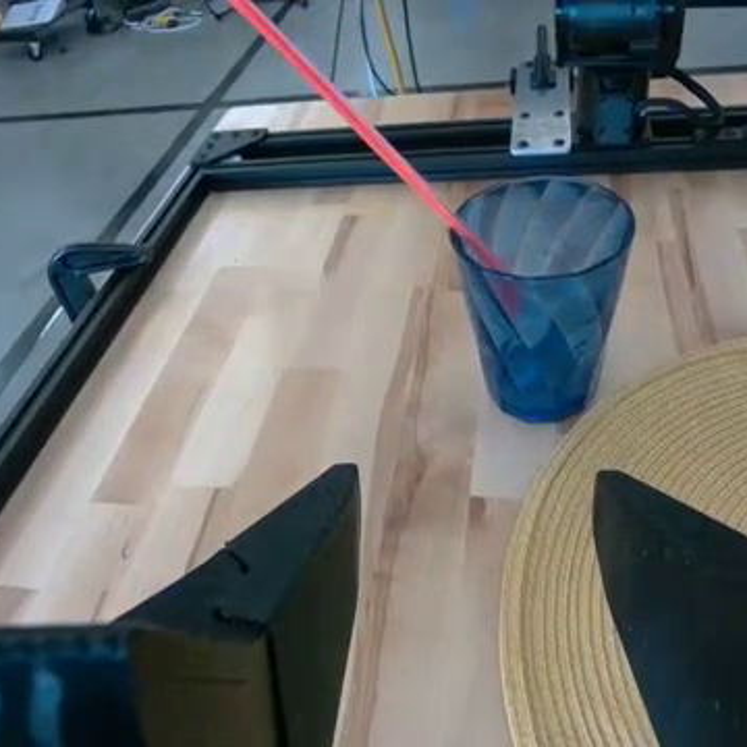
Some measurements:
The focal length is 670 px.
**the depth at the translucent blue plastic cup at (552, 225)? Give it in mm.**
356 mm.

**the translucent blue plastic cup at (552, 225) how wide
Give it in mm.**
75 mm.

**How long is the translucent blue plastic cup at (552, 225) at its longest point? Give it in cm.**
12.8 cm.

